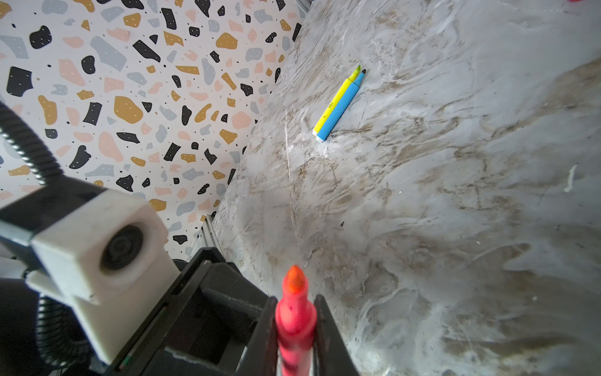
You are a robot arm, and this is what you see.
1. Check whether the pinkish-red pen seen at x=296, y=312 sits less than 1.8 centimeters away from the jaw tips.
Nope
